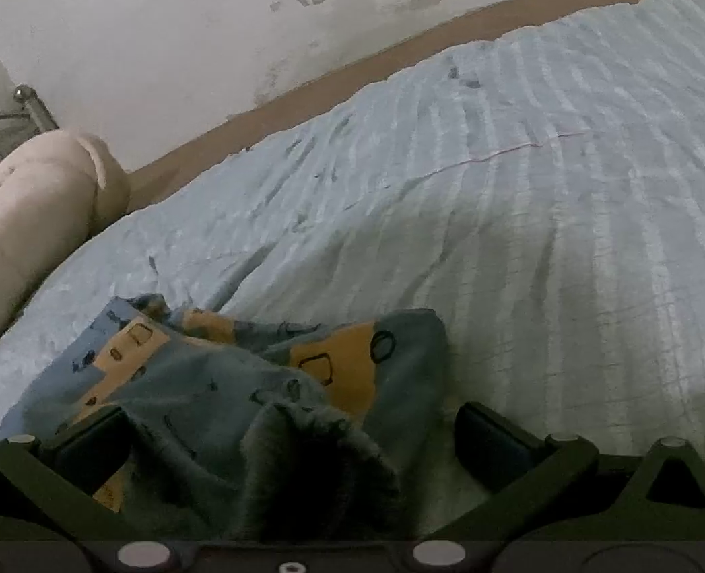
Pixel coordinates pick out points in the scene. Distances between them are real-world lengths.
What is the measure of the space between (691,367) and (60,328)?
0.515 meters

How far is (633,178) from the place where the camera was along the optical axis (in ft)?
0.632

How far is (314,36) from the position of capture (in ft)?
4.238

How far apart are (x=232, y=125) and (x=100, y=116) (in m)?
0.663

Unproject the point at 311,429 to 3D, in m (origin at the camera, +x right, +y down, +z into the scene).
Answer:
(-0.009, 0.033, 0.111)

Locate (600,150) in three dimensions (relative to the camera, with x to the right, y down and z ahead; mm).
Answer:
(124, -66, 223)

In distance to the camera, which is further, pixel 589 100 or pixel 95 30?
pixel 95 30

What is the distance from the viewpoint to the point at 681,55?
25.1 cm

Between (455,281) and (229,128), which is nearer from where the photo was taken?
(455,281)

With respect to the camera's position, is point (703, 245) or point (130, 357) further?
point (130, 357)

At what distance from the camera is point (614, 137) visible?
22.5 cm

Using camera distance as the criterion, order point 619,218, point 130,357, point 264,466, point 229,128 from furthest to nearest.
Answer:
point 229,128 > point 130,357 > point 619,218 > point 264,466

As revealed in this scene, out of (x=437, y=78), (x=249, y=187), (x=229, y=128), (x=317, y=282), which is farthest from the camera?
(x=229, y=128)

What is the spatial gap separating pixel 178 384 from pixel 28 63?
79.96 inches

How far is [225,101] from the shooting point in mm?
1492

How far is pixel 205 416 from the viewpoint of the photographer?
0.143 meters

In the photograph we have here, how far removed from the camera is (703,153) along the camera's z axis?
18.1 centimetres

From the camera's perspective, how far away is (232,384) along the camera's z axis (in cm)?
14.9

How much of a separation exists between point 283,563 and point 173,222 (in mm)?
518

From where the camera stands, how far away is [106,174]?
3.117 feet

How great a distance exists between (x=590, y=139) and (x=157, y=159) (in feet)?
5.560

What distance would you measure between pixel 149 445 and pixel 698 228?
19.1 cm

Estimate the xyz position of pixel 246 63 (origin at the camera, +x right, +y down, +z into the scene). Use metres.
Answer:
(-0.308, -0.677, 1.397)
